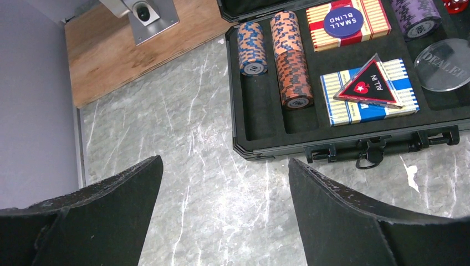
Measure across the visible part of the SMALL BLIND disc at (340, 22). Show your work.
Real size ≈ 4.8 cm
Opposite edges: (324, 28), (362, 15)
Size in the image = √((362 − 324)² + (28 − 15)²) = 40 px
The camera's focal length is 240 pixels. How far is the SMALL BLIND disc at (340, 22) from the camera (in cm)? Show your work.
Depth = focal length × real size ÷ size in the image = 240 × 4.8 ÷ 40 = 28.8 cm
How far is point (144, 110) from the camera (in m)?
0.450
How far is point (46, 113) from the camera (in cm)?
48.3
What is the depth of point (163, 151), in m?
0.418
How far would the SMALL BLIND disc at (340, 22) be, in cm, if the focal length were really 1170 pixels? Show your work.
Depth = focal length × real size ÷ size in the image = 1170 × 4.8 ÷ 40 = 140.4 cm
